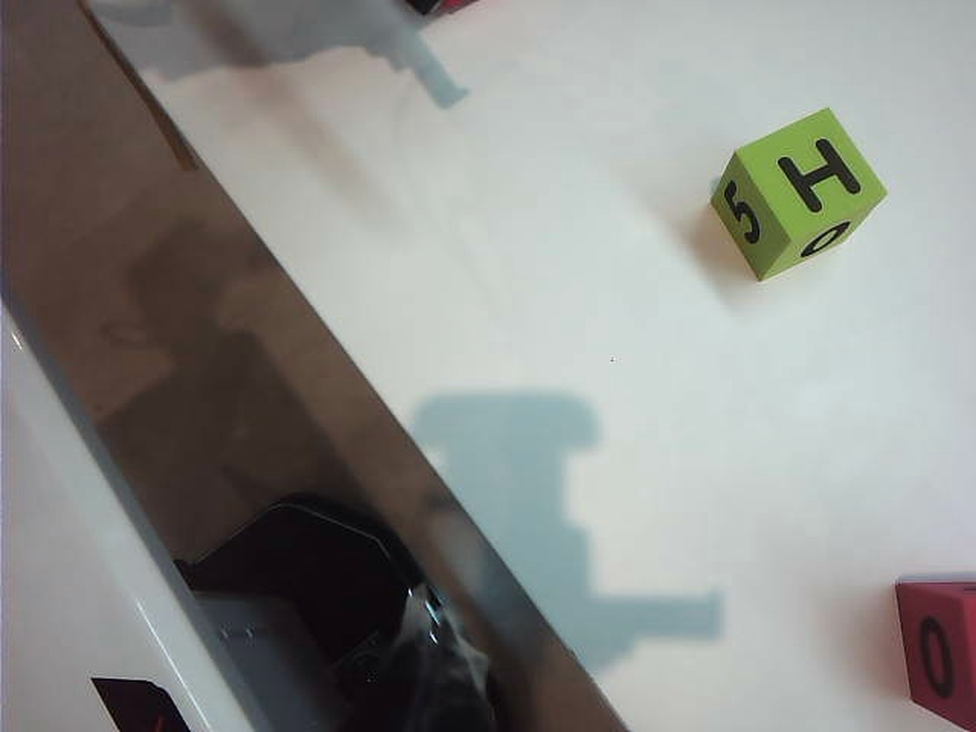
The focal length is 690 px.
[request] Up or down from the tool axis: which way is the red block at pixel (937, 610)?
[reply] down
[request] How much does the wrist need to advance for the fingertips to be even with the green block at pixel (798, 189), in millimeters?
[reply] 252 millimeters
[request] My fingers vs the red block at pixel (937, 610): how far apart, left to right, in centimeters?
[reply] right 18.7 centimeters
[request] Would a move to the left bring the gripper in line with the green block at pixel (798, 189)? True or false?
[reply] false
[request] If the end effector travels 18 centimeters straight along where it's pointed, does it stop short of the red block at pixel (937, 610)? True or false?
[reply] false
